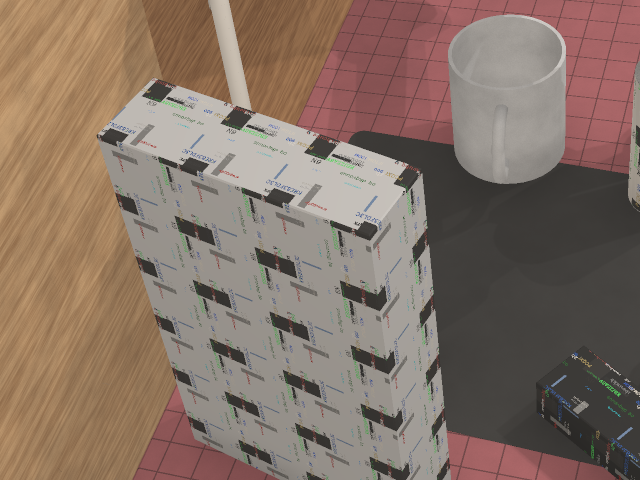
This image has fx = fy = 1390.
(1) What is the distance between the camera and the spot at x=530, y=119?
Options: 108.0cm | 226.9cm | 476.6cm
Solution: 108.0cm
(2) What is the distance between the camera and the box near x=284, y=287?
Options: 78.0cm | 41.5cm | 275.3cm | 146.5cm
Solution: 78.0cm
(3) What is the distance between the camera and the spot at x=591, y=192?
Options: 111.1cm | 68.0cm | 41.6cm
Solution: 111.1cm
